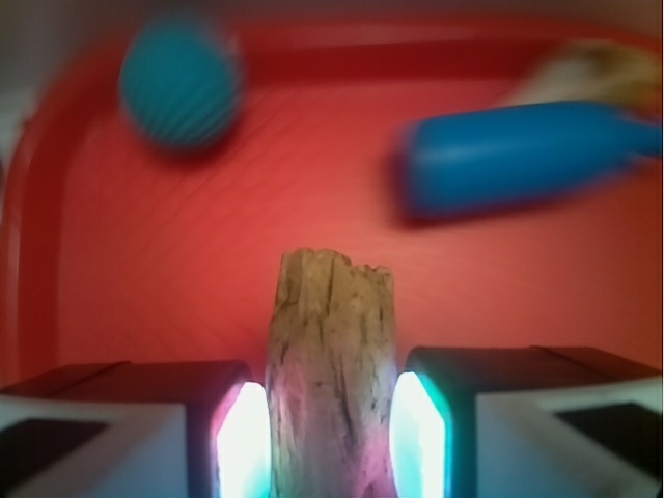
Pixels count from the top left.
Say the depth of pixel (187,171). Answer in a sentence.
Looking through the camera, pixel (187,171) is about 0.142 metres away.

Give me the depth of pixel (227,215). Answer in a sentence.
Looking through the camera, pixel (227,215) is about 0.139 metres away.

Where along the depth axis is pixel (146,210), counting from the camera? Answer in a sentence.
The camera sees pixel (146,210) at a depth of 0.140 metres.

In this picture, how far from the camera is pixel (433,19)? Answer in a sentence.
Looking through the camera, pixel (433,19) is about 0.129 metres away.

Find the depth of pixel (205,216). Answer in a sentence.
Pixel (205,216) has a depth from the camera of 0.139 metres.

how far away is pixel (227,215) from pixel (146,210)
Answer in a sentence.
In the real scene, pixel (146,210) and pixel (227,215) are separated by 0.034 metres, point to point.

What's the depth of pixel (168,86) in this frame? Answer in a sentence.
The camera's distance to pixel (168,86) comes out to 0.115 metres.

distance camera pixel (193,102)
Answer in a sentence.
From the lens, pixel (193,102) is about 0.118 metres away.

